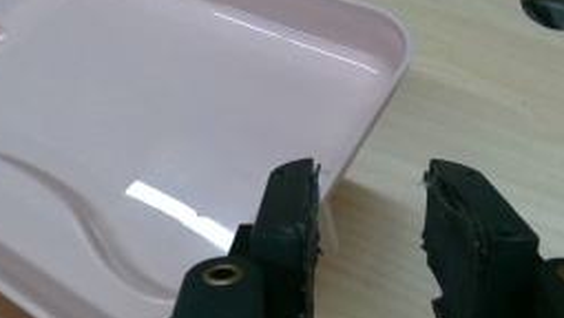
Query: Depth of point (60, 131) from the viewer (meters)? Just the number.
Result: 0.213
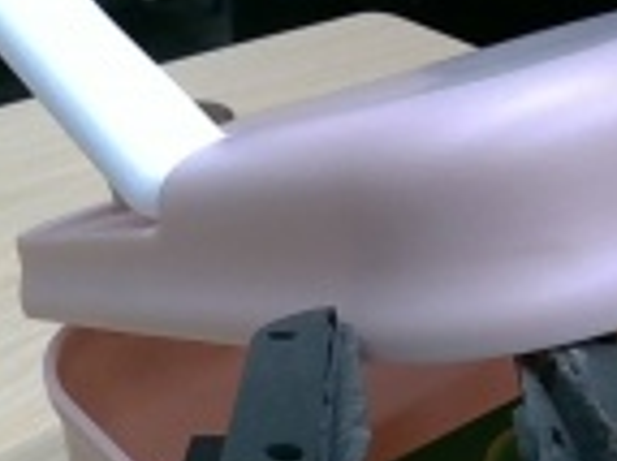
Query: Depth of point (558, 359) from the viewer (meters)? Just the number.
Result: 0.092
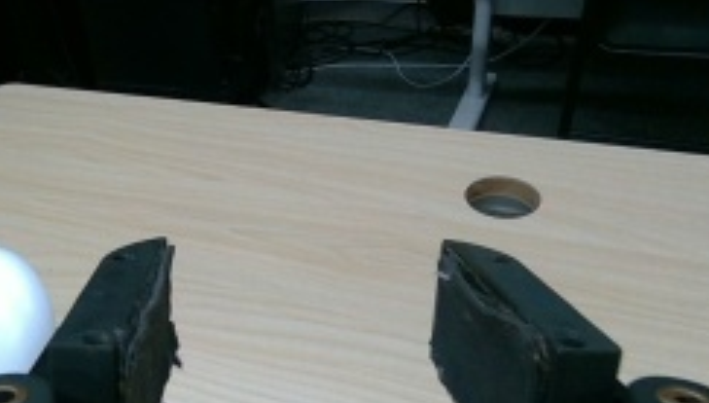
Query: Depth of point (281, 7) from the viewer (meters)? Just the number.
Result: 1.886
